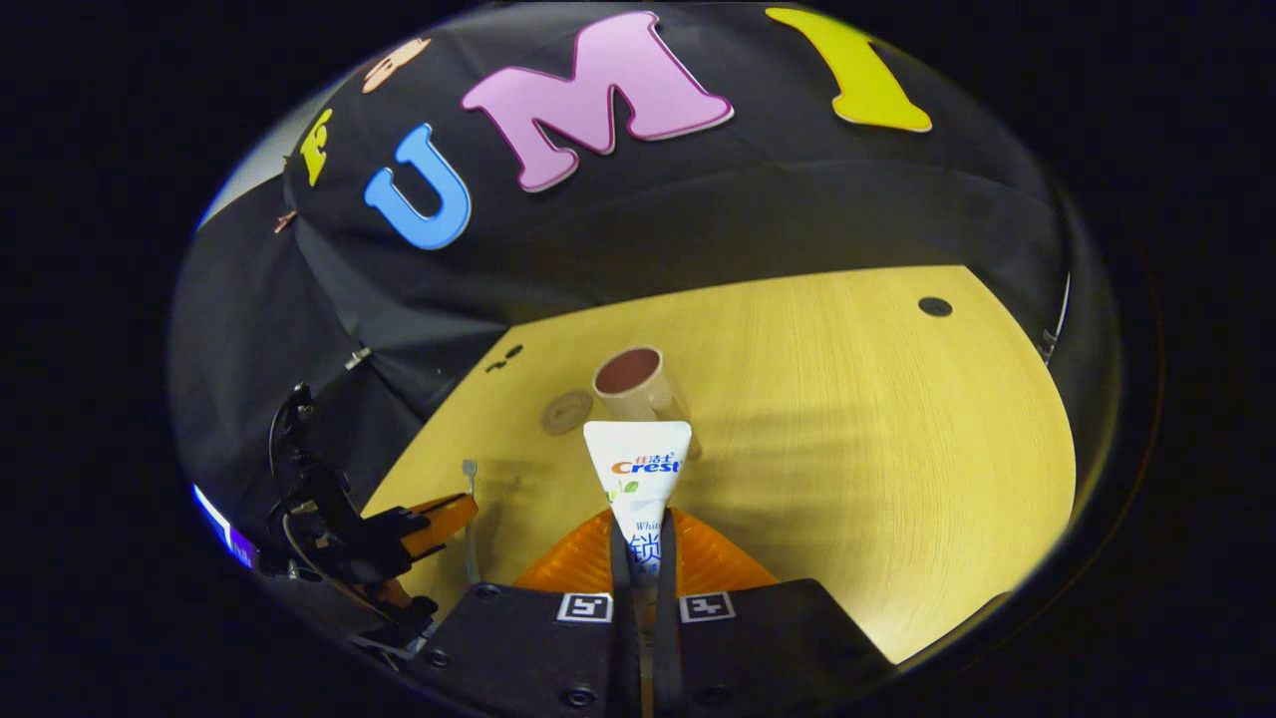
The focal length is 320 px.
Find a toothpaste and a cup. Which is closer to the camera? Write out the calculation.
Toothpaste: pixel (635, 447), depth ≈ 14.0 cm
Cup: pixel (658, 402), depth ≈ 26.4 cm
Comparison: 14.0 < 26.4
Closer: toothpaste
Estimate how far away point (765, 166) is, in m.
0.34
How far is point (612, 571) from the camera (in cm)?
8.8
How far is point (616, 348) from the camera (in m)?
0.55
